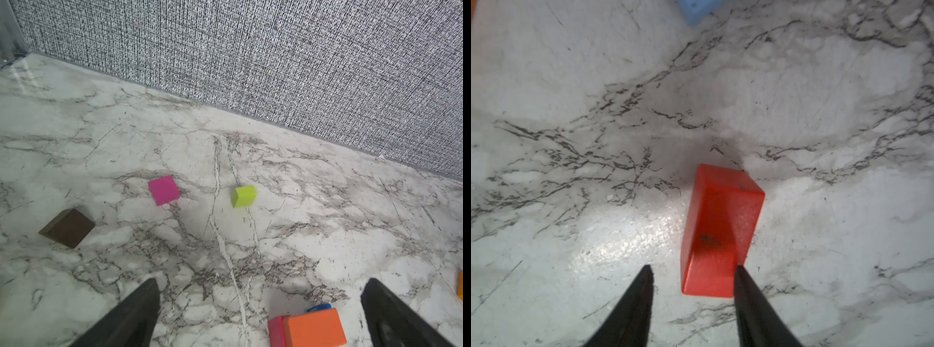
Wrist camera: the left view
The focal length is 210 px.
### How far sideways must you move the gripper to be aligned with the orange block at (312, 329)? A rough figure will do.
Right by 5 cm.

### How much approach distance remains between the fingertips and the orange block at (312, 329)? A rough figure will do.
5 cm.

